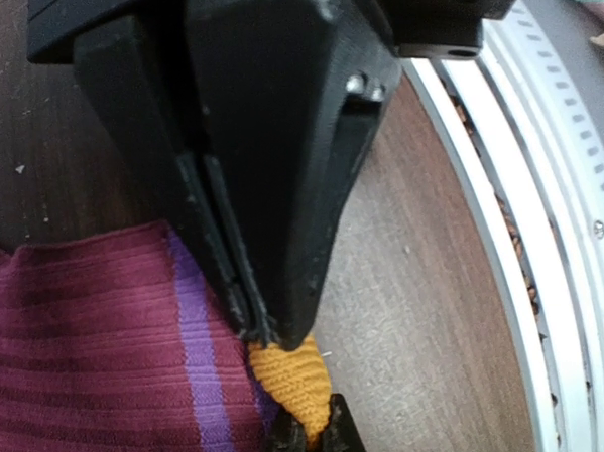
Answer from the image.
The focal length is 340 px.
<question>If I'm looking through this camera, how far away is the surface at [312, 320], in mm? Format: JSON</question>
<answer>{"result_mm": 86}</answer>
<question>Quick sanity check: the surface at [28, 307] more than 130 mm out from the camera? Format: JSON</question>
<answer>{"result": false}</answer>
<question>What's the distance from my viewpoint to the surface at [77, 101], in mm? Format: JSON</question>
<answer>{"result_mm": 100}</answer>
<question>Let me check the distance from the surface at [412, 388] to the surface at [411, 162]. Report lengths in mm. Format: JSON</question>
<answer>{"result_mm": 82}</answer>
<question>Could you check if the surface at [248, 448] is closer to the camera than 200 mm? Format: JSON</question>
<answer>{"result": true}</answer>
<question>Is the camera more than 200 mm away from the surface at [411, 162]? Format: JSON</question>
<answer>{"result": false}</answer>
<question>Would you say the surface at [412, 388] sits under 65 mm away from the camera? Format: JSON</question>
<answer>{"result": false}</answer>
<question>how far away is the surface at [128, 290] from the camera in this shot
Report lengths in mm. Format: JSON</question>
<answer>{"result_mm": 90}</answer>
